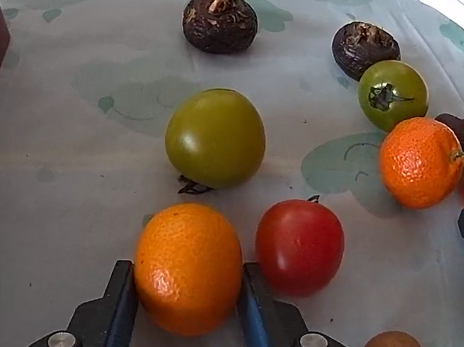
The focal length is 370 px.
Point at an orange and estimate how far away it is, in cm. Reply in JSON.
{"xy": [189, 266], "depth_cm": 10.0}
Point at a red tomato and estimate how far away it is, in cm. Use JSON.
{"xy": [298, 242], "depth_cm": 11.1}
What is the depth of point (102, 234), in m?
0.135
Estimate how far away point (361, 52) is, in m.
0.168
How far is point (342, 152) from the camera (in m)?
0.159
